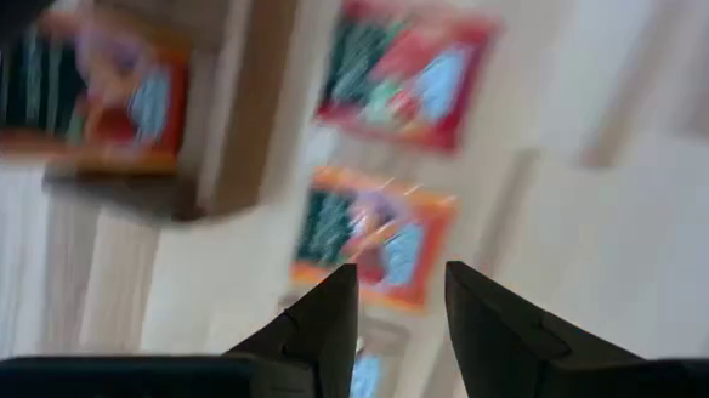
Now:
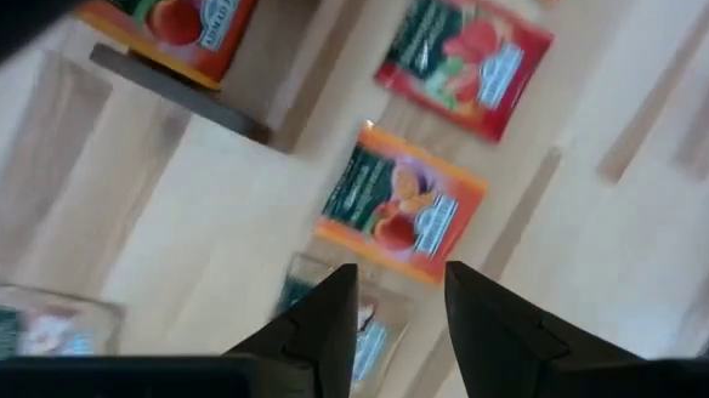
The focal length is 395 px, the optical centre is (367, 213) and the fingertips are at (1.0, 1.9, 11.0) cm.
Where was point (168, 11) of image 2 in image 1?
[97, 125]
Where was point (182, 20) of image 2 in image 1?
[114, 128]
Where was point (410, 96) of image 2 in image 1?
[354, 128]
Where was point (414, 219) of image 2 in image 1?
[383, 249]
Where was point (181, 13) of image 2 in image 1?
[108, 123]
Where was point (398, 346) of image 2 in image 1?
[396, 372]
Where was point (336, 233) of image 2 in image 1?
[310, 273]
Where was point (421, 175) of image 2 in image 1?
[382, 204]
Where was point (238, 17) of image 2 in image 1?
[173, 103]
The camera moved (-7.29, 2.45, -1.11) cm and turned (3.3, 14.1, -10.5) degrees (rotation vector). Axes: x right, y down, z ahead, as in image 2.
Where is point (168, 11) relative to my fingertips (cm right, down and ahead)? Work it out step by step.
Match in image 1: (97, 125)
Lens distortion: small
Corrected for the turn = (97, 125) rotated by (-3.3, -14.1, 10.5) degrees = (-45, 63)
Disparity in x = -45 - 168 = -213 px
Pixels from centre = -45 - 367 = -412 px
Depth = (focal length × move right - pixels from centre × move ahead) / disparity = (395 × (-7.29) - (-412) × (-1.11)) / (-213) = (-2879.55 - 457.32) / (-213) = -3336.87 / (-213) = 15.7 cm
Right of the camera ≈ -8.1 cm
Down from the camera ≈ -8.2 cm
Offset = (right, down, depth) - fingertips = (-8.1, -8.2, 15.7) - (1.0, 1.9, 11.0) = (-9.1, -10.1, 4.7) cm
Would the fingertips close on that exact spot? no
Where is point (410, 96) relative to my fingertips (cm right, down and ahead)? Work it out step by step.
Match in image 1: (354, 128)
Lens distortion: small
Corrected for the turn = (354, 128) rotated by (-3.3, -14.1, 10.5) degrees = (269, 139)
Disparity in x = 269 - 410 = -141 px
Pixels from centre = 269 - 367 = -98 px
Depth = (focal length × move right - pixels from centre × move ahead) / disparity = (395 × (-7.29) - (-98) × (-1.11)) / (-141) = (-2879.55 - 108.78) / (-141) = -2988.33 / (-141) = 21.2 cm
Right of the camera = (x - centre x) × depth / focal length = (410 - 367) × 21.2 / 395 = 2.3 cm
Down from the camera = (y - centre y) × depth / focal length = (96 - 213) × 21.2 / 395 = -6.3 cm
Offset = (right, down, depth) - fingertips = (2.3, -6.3, 21.2) - (1.0, 1.9, 11.0) = (1.3, -8.2, 10.2) cm
Would the fingertips close on that exact spot? no
